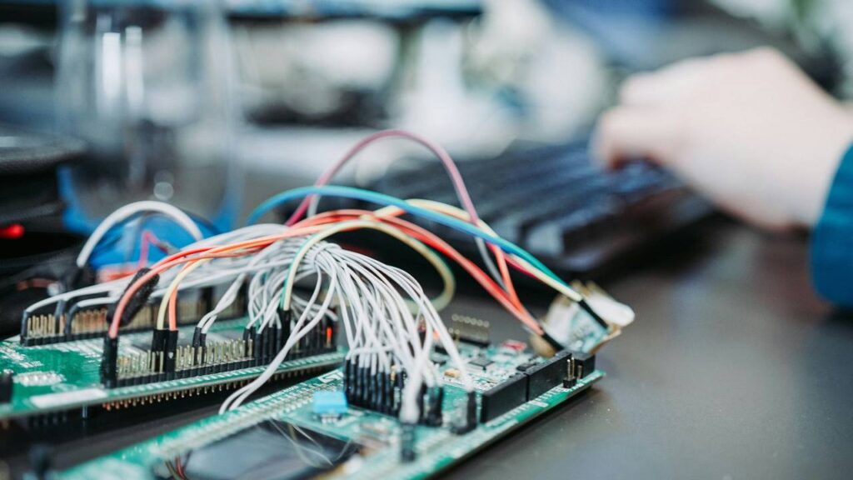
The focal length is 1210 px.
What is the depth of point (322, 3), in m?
0.81
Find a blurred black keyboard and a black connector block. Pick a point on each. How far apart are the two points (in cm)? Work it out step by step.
Blurred black keyboard: at (561, 205), depth ≈ 56.4 cm
Black connector block: at (109, 362), depth ≈ 35.0 cm
Difference in the image plane ≈ 16.3 cm
Depth difference = 56.4 - 35.0 = 21.4 cm
Distance = √(difference in the image plane² + depth difference²) = √(16.3² + 21.4²) = 26.9 cm
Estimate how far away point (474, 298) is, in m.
0.51
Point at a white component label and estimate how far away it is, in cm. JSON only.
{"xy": [67, 397], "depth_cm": 34.1}
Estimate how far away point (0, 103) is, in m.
0.79
